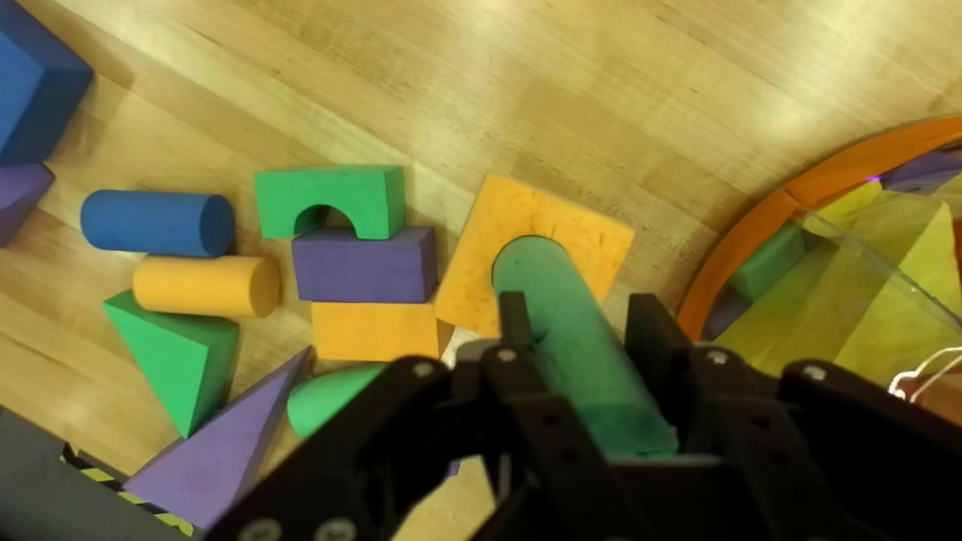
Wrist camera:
farthest of the green arch and the purple wedge = The purple wedge
required jaw opening for the blue cylinder = 37 millimetres
